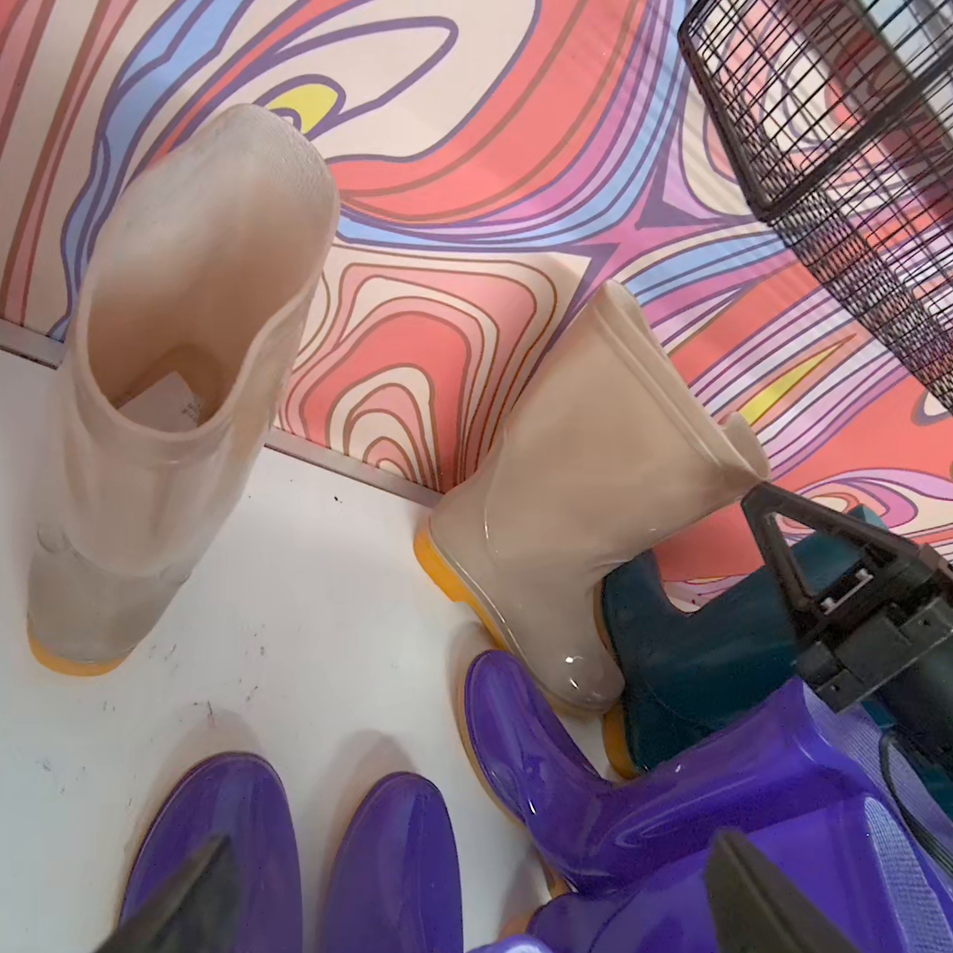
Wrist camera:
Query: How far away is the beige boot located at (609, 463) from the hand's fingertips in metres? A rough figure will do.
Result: 0.33
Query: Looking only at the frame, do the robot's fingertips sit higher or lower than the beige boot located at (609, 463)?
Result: lower
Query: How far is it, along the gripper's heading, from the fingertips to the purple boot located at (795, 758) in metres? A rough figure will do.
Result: 0.16
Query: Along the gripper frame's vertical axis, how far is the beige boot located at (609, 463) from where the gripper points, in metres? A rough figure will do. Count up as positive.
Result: -0.06
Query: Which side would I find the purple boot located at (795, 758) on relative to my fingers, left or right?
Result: right
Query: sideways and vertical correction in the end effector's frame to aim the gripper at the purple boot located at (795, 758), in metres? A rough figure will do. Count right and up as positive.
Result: [0.16, -0.14]
